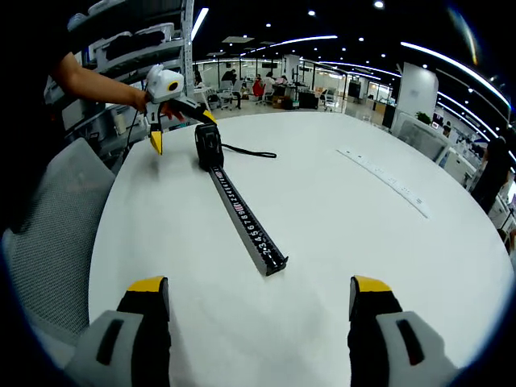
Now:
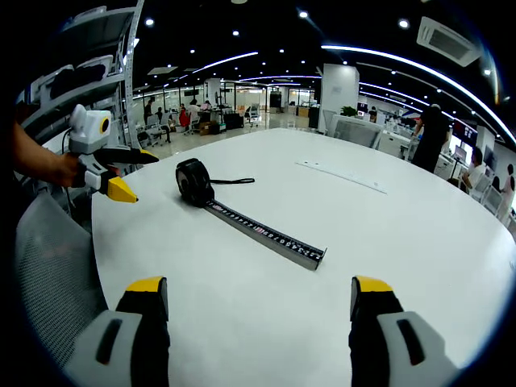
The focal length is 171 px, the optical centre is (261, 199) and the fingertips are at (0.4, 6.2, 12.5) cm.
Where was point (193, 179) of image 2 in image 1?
[203, 142]
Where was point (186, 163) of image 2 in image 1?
[202, 126]
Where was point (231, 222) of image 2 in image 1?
[222, 191]
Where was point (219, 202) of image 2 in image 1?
[223, 170]
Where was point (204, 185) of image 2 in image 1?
[213, 149]
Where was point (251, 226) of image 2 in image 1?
[234, 200]
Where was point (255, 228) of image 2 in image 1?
[235, 204]
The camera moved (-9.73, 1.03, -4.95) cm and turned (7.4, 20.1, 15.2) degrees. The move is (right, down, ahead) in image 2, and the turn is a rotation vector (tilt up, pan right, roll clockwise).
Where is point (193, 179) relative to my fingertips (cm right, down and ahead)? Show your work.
Match in image 1: (203, 142)
Lens distortion: small
With the camera's turn undone = (203, 142) rotated by (-7.4, -20.1, -15.2) degrees = (114, 185)
Shift in x = 114 - 193 = -79 px
Pixels from centre = 114 - 261 = -147 px
Depth = (focal length * move right - pixels from centre * move ahead) / shift = (171 * (-9.73) - (-147) * (-4.95)) / (-79) = (-1663.83 - 727.65) / (-79) = -2391.48 / (-79) = 30.3 cm
Right of the camera ~ -12.6 cm
Down from the camera ~ -3.7 cm
Offset = (right, down, depth) - fingertips = (-12.6, -3.7, 30.3) - (0.4, 6.2, 12.5) = (-13.0, -9.9, 17.8) cm
Between the fingers? no
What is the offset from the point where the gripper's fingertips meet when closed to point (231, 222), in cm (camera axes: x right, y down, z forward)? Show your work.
Match in image 1: (222, 191)
Lens distortion: small
With the camera's turn undone = (222, 191) rotated by (-7.4, -20.1, -15.2) degrees = (153, 235)
Shift in x = 153 - 231 = -78 px
Pixels from centre = 153 - 261 = -108 px
Depth = (focal length * move right - pixels from centre * move ahead) / shift = (171 * (-9.73) - (-108) * (-4.95)) / (-78) = (-1663.83 - 534.6) / (-78) = -2198.43 / (-78) = 28.2 cm
Right of the camera = (x - centre x) * depth / focal length = (231 - 261) * 28.2 / 171 = -4.9 cm
Down from the camera = (y - centre y) * depth / focal length = (222 - 199) * 28.2 / 171 = 3.8 cm
Offset = (right, down, depth) - fingertips = (-4.9, 3.8, 28.2) - (0.4, 6.2, 12.5) = (-5.3, -2.4, 15.7) cm
Between the fingers? no
